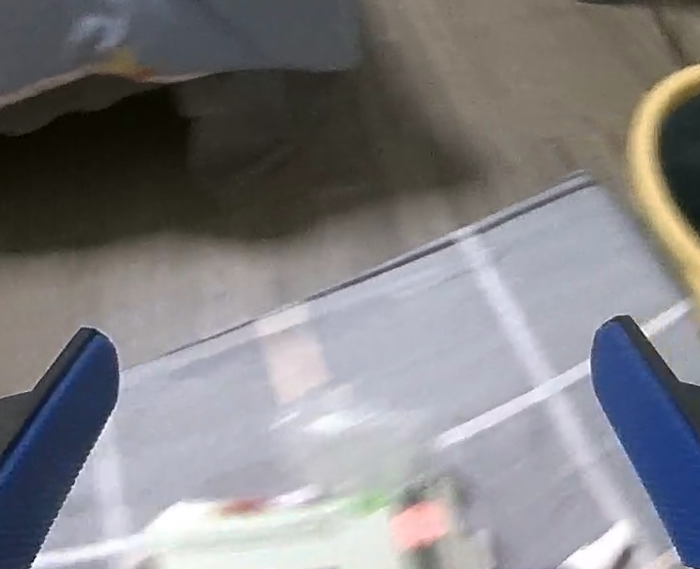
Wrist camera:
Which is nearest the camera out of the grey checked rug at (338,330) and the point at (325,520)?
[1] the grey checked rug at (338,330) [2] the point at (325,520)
2
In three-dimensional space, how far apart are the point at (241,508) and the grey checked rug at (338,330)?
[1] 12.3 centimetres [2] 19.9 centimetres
1
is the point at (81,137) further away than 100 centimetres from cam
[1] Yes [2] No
2
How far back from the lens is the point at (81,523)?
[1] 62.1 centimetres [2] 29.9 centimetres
2
